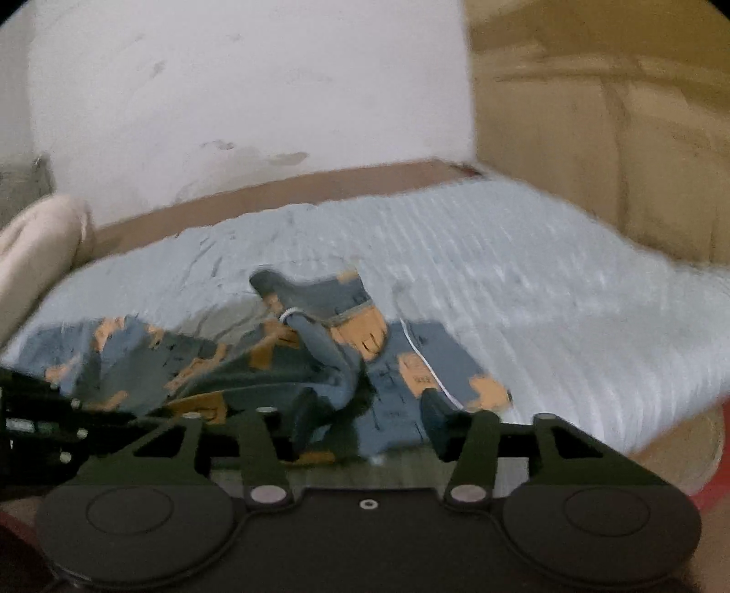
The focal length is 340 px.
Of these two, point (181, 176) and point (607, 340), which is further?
point (181, 176)

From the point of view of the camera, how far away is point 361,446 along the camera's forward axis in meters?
0.17

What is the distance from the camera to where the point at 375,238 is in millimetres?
497

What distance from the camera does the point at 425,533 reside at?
0.05 meters

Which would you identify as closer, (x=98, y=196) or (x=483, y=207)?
(x=483, y=207)

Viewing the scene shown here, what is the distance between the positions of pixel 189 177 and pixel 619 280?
162.2cm

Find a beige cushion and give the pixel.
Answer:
[41,246]

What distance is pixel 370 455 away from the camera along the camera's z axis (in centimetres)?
17.2

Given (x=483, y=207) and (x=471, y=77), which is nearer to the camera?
(x=483, y=207)

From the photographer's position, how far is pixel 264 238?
22.00 inches

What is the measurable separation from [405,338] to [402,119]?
133.3 centimetres

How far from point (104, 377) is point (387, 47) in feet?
4.82

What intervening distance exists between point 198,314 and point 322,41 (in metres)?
1.31

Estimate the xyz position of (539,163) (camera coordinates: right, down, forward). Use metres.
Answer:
(0.501, -0.449, 0.854)

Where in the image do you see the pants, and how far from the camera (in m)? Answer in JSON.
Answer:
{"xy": [319, 346], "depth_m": 0.208}

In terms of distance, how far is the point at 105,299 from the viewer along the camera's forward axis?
49.5 cm

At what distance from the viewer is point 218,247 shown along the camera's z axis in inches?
22.60

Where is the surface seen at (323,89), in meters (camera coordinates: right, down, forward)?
(-0.190, -0.933, 1.186)

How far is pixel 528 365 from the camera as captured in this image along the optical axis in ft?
0.78
